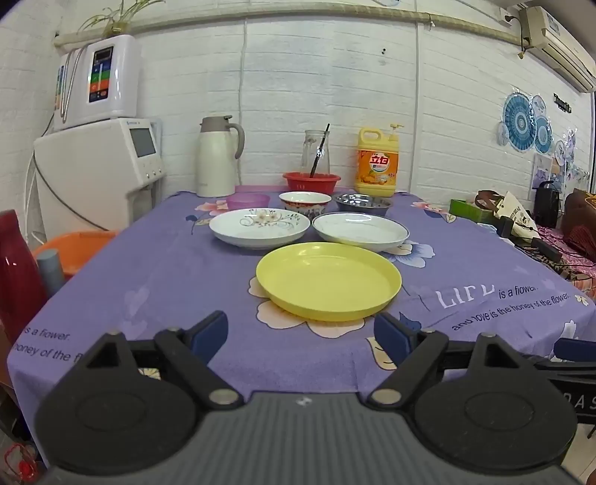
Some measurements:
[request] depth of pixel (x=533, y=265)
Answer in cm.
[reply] 42.0
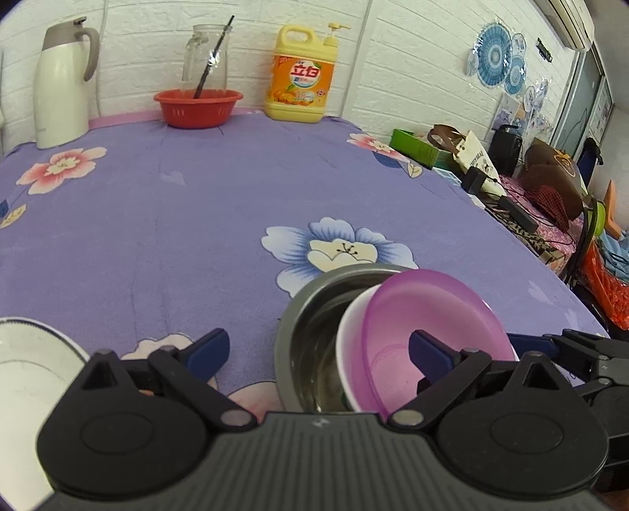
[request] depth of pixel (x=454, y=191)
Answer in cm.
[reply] 47.0
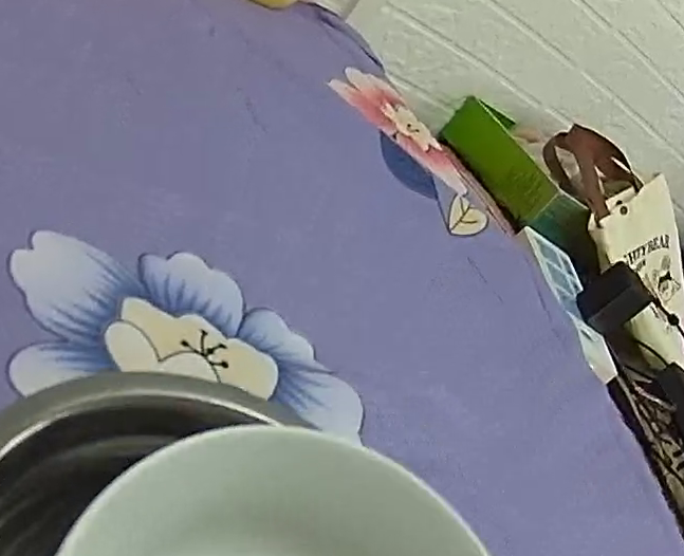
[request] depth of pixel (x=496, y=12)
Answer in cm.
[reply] 93.0
